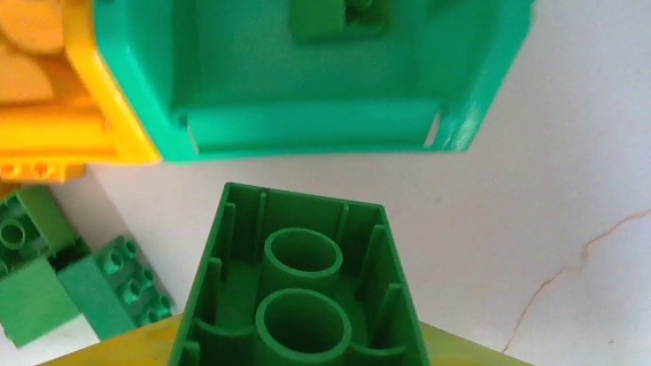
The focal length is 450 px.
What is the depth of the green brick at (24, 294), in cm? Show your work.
Physical span ≈ 3.1 cm
Edge pixels: (12, 273), (47, 333)
Apparent span = √((47 - 12)² + (333 - 273)²) = 69 px
Distance = focal length × physical span / apparent span = 450 × 3.1 / 69 = 20.2 cm
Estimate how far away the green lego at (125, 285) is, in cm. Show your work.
Physical span ≈ 3.6 cm
Edge pixels: (81, 312), (151, 271)
Apparent span = √((151 - 81)² + (312 - 271)²) = 81 px
Distance = focal length × physical span / apparent span = 450 × 3.6 / 81 = 20.0 cm
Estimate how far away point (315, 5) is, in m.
0.17
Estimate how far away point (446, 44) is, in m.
0.16
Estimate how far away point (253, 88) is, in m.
0.20
